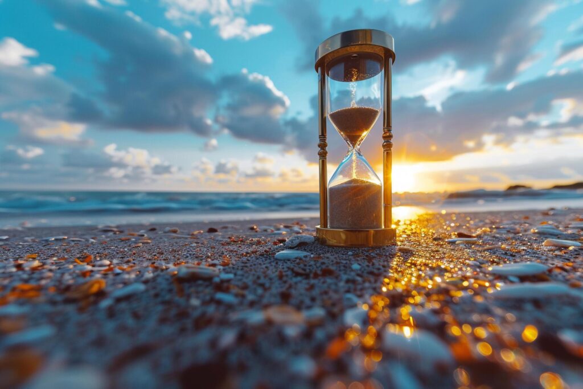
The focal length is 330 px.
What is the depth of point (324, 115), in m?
0.25
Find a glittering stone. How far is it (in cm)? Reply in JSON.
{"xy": [519, 269], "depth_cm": 15.6}
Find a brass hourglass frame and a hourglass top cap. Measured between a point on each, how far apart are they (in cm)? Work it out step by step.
Brass hourglass frame: at (321, 61), depth: about 23.8 cm
Hourglass top cap: at (355, 45), depth: about 22.0 cm
Offset in the image plane: about 2.1 cm
Depth offset = 23.8 - 22.0 = 1.8 cm
Total distance = sqrt(offset in the image plane^2 + depth offset^2) = sqrt(2.1^2 + 1.8^2) = 2.8 cm
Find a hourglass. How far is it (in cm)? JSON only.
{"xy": [354, 121], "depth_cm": 22.7}
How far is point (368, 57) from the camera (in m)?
0.23
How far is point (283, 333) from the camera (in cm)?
11.2
